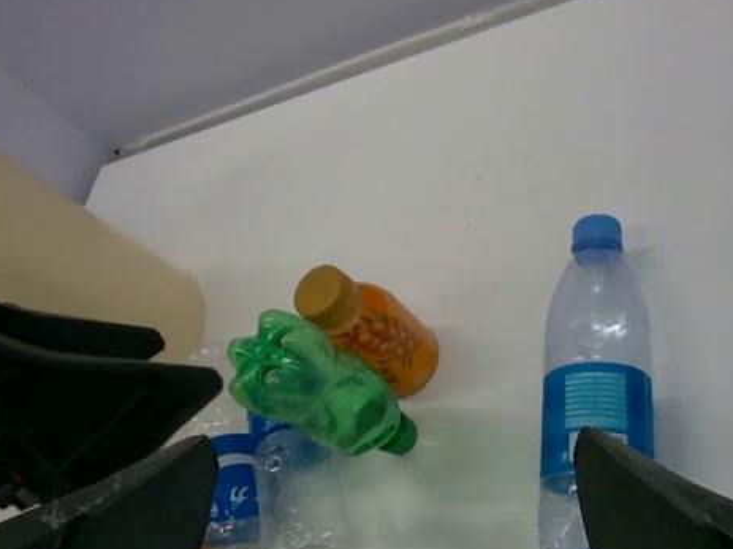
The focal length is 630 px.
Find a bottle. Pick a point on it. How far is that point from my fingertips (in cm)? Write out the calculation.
Where the fingertips would meet: pixel (394, 443), depth ≈ 14.9 cm
Bottle: pixel (597, 356), depth ≈ 35.4 cm
Forward = object depth − fingertip depth = 35.4 − 14.9 = 20.5 cm
Right of the fingertips ≈ 10.8 cm
Down from the fingertips ≈ -2.2 cm
Distance = √(forward² + right² + down²) = √(20.5² + 10.8² + (-2.2)²) = 23.3 cm
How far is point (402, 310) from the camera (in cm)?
44.0
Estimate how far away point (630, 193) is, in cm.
45.2
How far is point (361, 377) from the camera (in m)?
0.39
